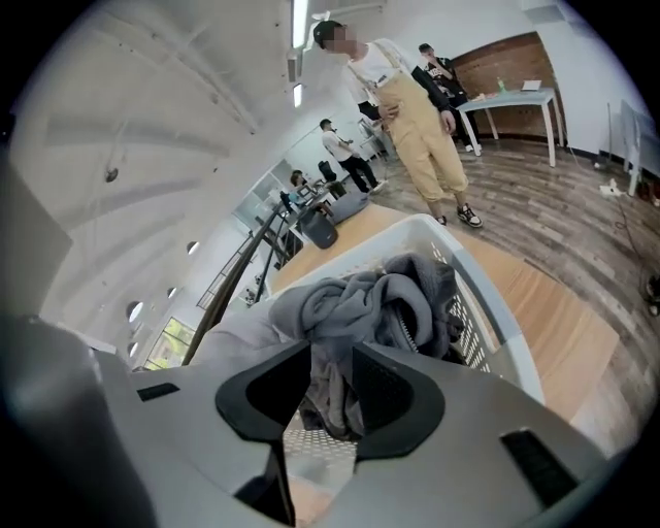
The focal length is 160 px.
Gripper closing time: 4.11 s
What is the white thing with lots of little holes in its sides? A laundry basket
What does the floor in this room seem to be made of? It seems to be made of wood or wood-look planks.
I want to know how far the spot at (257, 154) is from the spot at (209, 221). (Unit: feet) 10.1 feet.
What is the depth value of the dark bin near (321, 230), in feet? 2.3 feet.
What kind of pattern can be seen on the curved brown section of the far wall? A brick pattern
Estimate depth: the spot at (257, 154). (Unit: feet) 14.8 feet.
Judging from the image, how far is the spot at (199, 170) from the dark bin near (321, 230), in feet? 17.2 feet.
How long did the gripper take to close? The gripper took 4.11 s to close.
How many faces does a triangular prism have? Five faces
